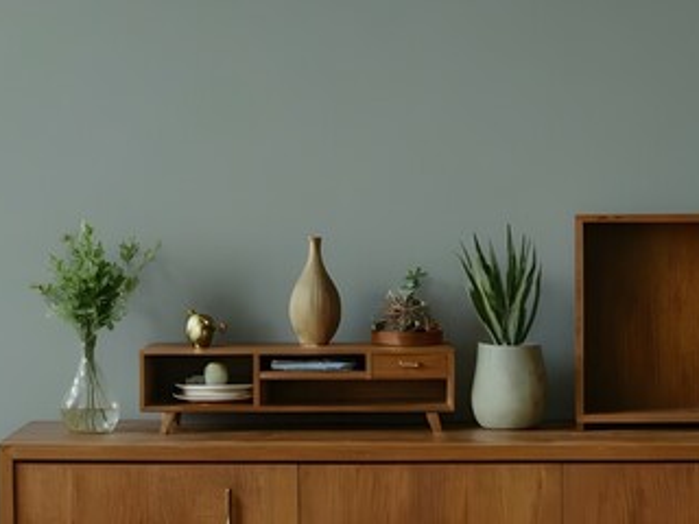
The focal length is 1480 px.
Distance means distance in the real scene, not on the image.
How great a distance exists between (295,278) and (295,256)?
0.17 ft

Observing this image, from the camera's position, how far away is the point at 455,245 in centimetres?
355

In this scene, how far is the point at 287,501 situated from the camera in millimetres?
3196

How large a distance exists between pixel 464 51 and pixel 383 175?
356 mm

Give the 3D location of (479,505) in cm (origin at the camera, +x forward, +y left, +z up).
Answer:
(316, -28, -52)

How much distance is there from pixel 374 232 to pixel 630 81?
2.34 ft

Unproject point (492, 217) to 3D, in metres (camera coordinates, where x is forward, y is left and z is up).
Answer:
(3.54, -0.34, 0.11)

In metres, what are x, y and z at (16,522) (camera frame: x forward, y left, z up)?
(3.26, 0.72, -0.56)

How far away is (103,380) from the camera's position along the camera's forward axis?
136 inches

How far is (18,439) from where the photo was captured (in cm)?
332

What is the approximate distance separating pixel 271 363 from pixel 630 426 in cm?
84

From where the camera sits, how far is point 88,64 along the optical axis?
11.8 ft

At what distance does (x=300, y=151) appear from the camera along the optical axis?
3.58m

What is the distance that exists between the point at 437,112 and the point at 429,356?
60cm

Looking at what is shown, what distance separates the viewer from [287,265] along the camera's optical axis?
11.8ft

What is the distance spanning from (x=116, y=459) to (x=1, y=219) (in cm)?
74

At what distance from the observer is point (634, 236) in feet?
11.6

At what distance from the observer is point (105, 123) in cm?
360
